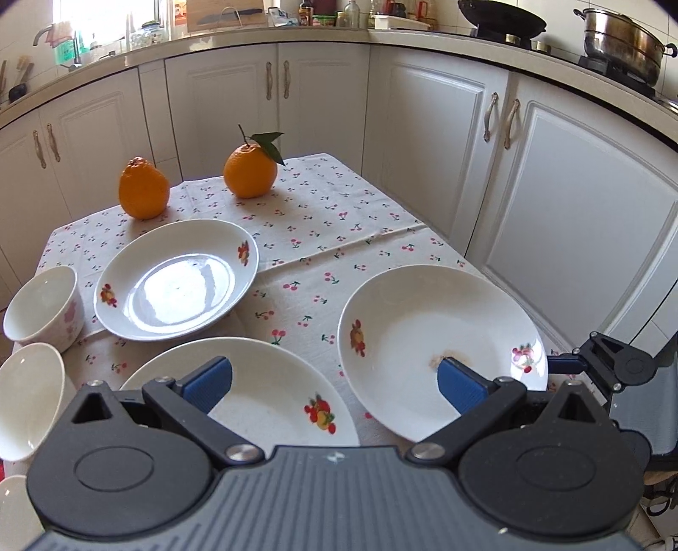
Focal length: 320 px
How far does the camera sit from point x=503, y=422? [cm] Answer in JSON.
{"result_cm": 7.3}
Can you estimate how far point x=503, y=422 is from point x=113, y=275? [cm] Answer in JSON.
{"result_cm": 36.2}
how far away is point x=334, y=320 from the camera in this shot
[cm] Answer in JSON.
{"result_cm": 28.9}
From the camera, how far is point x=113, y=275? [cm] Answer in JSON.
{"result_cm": 28.4}
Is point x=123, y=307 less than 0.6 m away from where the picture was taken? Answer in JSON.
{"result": true}
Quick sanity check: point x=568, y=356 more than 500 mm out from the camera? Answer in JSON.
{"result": false}
